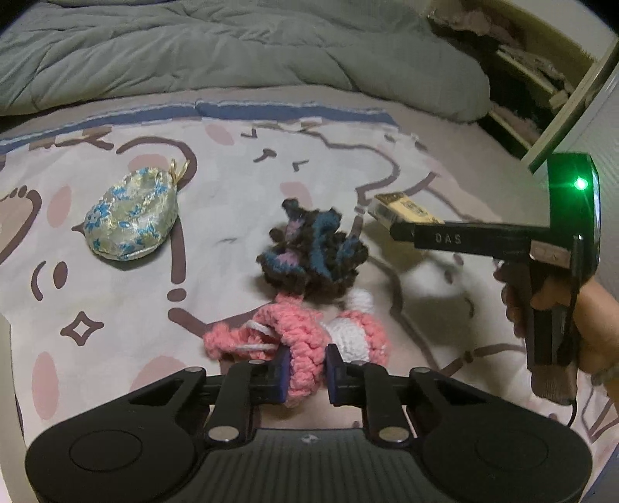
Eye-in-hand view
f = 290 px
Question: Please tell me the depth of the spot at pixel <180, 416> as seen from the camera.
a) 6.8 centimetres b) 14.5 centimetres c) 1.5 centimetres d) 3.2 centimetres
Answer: a)

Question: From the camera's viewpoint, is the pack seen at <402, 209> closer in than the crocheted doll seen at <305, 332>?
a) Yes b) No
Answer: b)

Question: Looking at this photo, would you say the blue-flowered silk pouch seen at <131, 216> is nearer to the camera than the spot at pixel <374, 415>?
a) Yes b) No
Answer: b)

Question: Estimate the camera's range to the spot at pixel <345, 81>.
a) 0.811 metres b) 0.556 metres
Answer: b)

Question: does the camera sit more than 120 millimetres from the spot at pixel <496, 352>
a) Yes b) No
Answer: a)

